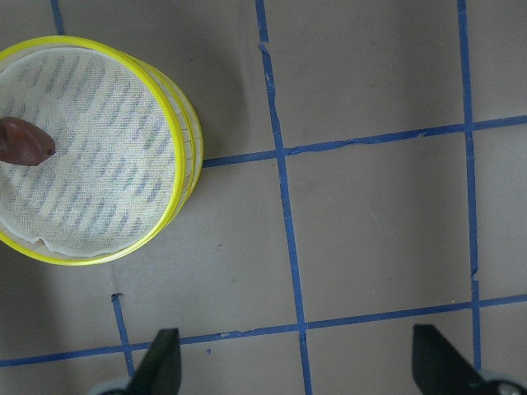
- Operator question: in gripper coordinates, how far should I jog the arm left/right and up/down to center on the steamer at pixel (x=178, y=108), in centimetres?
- It's 10.1 centimetres left and 12.2 centimetres up.
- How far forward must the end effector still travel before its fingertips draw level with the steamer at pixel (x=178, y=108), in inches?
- Estimated 9.5 inches.
